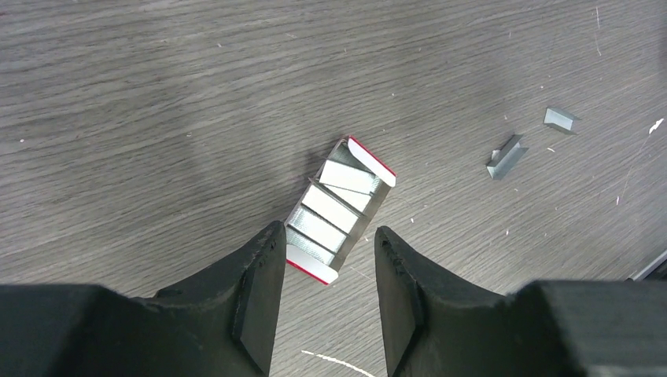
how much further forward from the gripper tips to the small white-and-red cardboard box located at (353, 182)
about 1.5 in

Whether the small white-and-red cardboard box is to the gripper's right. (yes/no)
yes

